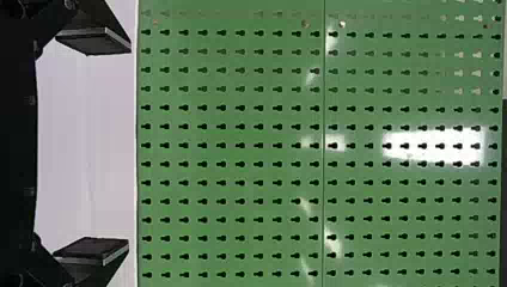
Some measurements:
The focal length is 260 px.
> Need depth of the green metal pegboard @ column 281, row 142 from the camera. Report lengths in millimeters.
638
